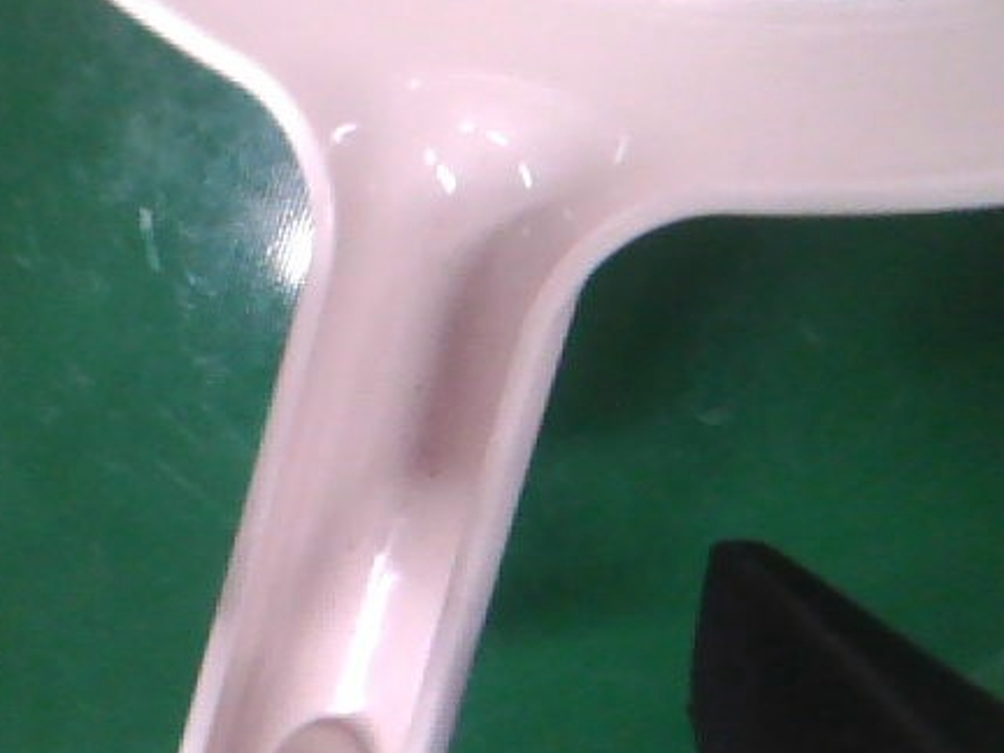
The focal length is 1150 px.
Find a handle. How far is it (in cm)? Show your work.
Pixel: (424, 352)
Endpoints: (251, 496), (499, 558)
Span in the image = √((499 − 251)² + (558 − 496)²) = 256 px
True span ≈ 3.0 cm
Distance = focal length × true span / span in the image = 1150 × 3.0 / 256 = 13.5 cm
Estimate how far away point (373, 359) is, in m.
0.125
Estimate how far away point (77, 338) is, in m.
0.233
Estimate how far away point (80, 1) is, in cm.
20.8
